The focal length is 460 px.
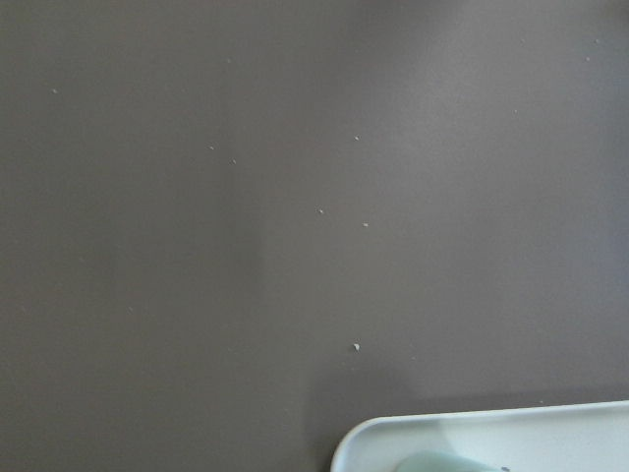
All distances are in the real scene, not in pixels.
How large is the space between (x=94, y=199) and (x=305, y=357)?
7.07 inches

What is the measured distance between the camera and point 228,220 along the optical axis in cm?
32.0

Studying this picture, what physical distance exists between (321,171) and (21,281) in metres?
0.215

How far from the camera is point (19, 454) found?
279 millimetres

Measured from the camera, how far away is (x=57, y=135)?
0.318 m

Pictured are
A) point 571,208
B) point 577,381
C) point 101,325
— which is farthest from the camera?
point 571,208

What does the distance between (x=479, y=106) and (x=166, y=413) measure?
1.042 ft

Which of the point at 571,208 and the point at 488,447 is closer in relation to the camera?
the point at 488,447

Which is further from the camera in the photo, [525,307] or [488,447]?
[525,307]

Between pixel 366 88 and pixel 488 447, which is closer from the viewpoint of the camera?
pixel 488 447

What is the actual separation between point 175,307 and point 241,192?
9.1 centimetres

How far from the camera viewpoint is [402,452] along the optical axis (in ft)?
0.992

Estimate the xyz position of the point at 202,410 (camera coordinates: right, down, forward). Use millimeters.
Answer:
(-72, 111, 295)

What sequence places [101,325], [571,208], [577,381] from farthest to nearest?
1. [571,208]
2. [577,381]
3. [101,325]

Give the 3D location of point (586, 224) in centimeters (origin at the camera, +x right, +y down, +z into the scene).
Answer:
(20.8, -1.1, 35.0)

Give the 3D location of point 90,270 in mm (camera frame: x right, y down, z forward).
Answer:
(-149, 21, 304)

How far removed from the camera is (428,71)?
0.360 metres

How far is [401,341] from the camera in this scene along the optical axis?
0.318 m

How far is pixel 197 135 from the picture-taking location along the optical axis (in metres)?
0.329

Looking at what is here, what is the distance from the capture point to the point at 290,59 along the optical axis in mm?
348

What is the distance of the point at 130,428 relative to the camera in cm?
28.9

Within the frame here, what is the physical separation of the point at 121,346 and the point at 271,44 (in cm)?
24.3

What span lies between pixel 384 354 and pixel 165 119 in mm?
227
